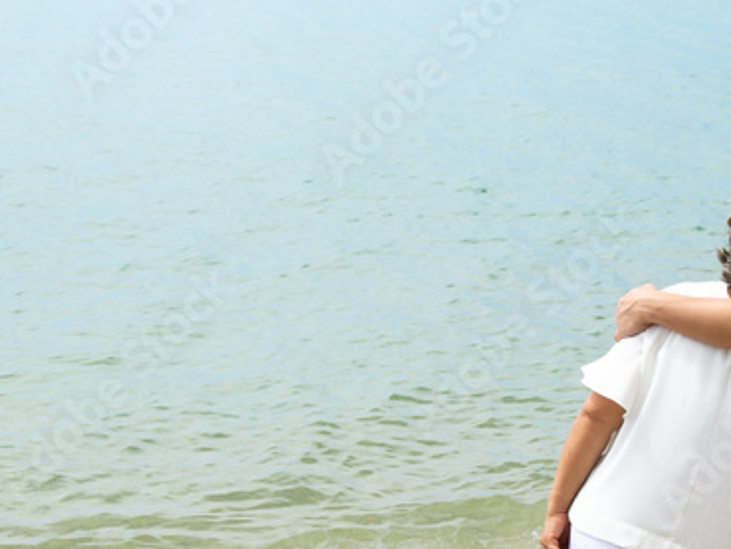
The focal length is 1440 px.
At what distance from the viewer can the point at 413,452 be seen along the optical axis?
7427 millimetres

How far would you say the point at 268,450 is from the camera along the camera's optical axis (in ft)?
24.3

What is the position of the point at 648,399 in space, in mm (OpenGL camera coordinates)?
(615, -274, -3152)

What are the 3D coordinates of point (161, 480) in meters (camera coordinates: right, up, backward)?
(-1.01, -1.02, -7.01)

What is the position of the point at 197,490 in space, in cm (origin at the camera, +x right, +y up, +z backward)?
(-82, -105, -690)

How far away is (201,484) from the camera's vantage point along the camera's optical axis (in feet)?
22.9

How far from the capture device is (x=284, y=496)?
6831mm

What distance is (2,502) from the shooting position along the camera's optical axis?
22.0 ft

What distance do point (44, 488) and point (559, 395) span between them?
3.03 metres

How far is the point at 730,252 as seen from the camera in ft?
10.4

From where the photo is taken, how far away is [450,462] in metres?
7.27

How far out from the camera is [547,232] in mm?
11839

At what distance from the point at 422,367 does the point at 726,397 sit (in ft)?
18.5

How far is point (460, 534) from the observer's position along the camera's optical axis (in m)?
6.44

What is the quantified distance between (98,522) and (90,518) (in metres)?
0.06
